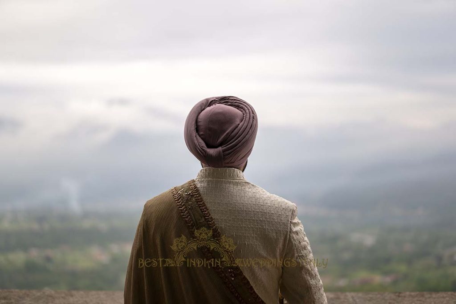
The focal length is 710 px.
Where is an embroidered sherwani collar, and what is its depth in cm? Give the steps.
Position in the image: (221, 173)
Opposite edges: (197, 172), (243, 174)
Span in pixels = sqrt((243 - 197)**2 + (174 - 172)**2) = 46 px
Real span ~ 14.0 cm
Distance = focal length * real span / span in pixels = 710 * 14.0 / 46 = 216.1 cm
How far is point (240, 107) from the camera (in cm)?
222.4
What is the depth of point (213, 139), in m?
2.160
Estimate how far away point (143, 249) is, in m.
2.198
